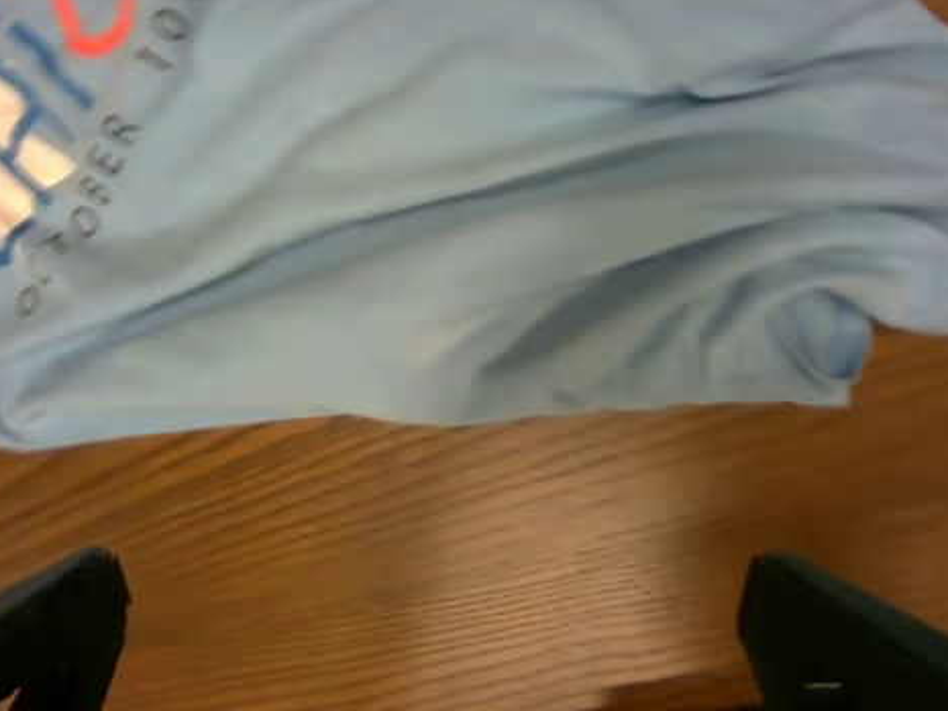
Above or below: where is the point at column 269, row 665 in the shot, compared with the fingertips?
Below.
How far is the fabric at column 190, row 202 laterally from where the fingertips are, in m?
Left: 0.113 m.
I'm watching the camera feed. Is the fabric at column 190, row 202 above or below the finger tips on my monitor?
Above.
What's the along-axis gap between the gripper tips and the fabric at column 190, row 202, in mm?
230 mm.
